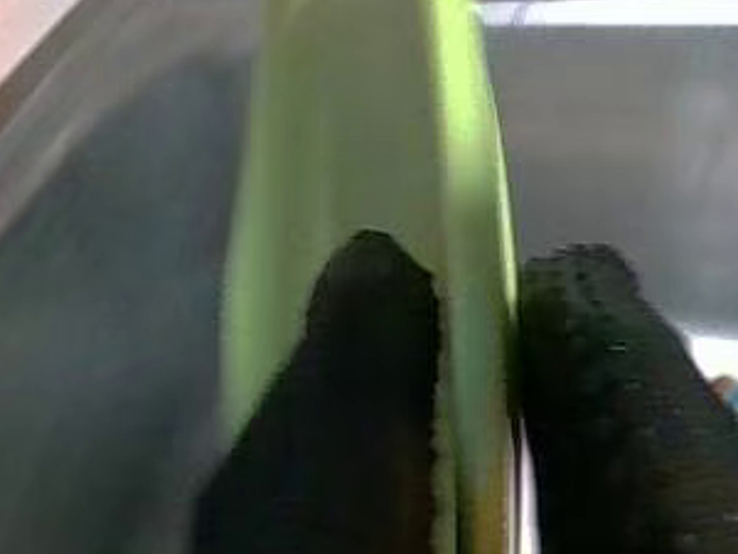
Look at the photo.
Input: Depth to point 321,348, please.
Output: It's roughly 3.0 inches from the lens.
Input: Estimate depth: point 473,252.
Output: Looks like 3.2 inches.
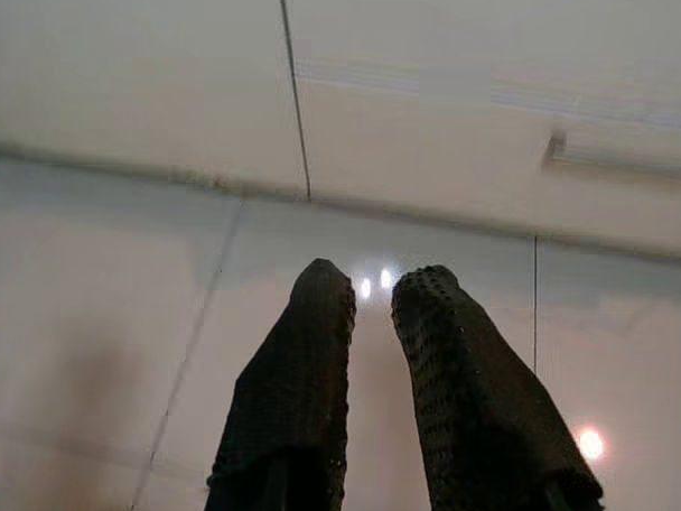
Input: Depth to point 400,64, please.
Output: It's roughly 21.2 inches from the lens.
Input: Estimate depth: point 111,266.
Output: Looks like 34.2 inches.
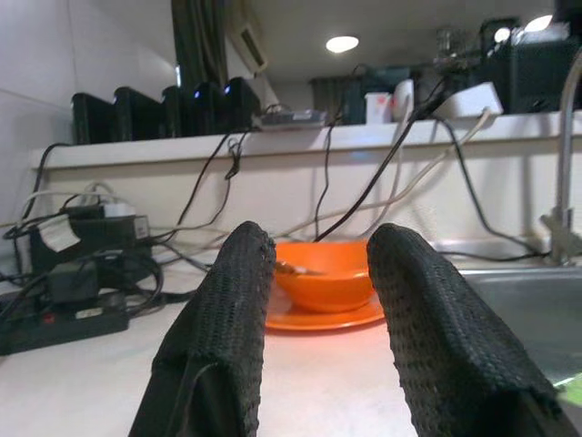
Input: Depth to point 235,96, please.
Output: It's roughly 27.3 inches from the lens.
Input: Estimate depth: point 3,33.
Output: Looks like 25.3 inches.
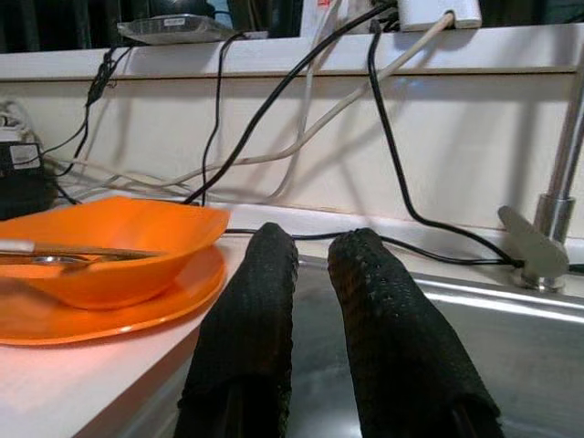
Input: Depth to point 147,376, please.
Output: It's roughly 9.0 inches from the lens.
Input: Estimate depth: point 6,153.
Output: Looks like 20.9 inches.
